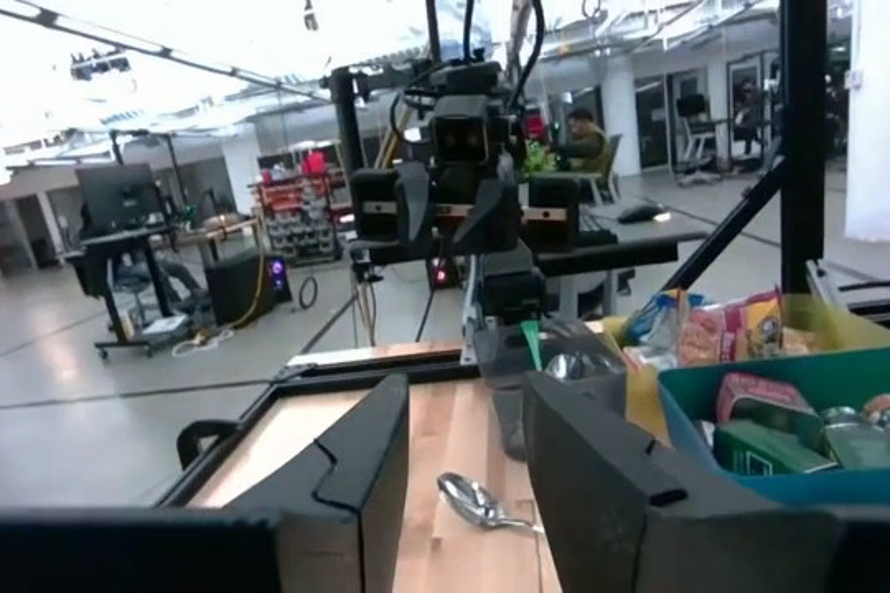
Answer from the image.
Input: Determine the axial distance between the fingertips and the metal spoon @ x=465, y=494.
Output: 30.1 cm
Input: Does pointing the jaws straight at the metal spoon @ x=465, y=494 require an upward or a downward shift in the gripper camera image?
Output: down
